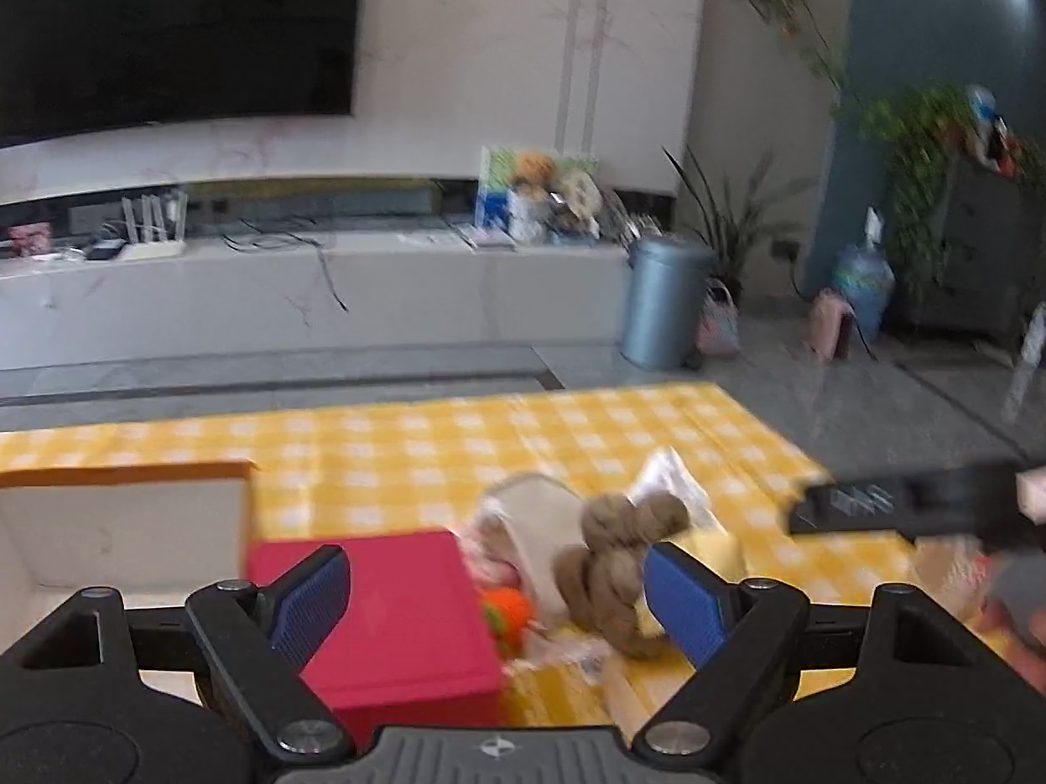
closer one (the brown plush seen at (598, 578), the grey bin seen at (672, 271)): The brown plush.
estimated width of the grey bin seen at (672, 271): 223 millimetres.
